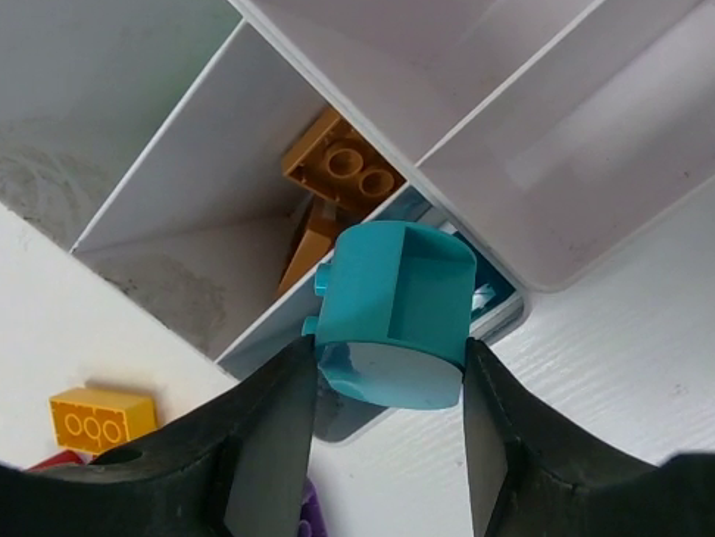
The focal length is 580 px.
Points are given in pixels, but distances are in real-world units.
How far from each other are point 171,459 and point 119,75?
16.1cm

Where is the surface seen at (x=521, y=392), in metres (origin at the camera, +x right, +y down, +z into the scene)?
(0.030, 0.023, 0.103)

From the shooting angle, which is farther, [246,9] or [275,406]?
[246,9]

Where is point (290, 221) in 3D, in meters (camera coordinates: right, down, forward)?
(-0.030, -0.021, 0.268)

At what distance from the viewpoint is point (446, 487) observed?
263 mm

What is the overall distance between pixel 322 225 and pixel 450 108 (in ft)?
0.229

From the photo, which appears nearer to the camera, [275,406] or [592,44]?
[275,406]

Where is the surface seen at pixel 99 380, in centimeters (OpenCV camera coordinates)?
(-15.7, 6.8, 36.5)

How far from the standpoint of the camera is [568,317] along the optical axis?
224 millimetres

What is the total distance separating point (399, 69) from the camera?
0.189 m

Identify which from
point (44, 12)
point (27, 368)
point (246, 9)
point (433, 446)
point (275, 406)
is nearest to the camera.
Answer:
point (275, 406)

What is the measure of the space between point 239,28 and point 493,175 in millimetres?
99

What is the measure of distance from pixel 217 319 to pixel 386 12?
11.5cm

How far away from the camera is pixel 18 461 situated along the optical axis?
0.422 meters

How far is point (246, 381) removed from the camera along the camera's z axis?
0.112 m

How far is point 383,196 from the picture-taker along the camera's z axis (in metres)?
0.217

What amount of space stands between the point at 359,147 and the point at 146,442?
0.143 meters

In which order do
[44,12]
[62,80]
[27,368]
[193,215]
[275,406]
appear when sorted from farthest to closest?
[27,368] > [193,215] > [62,80] > [44,12] > [275,406]

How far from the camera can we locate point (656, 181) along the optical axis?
0.650 feet

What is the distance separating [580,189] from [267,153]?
11.5cm

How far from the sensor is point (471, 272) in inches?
5.66

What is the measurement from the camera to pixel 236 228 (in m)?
0.240
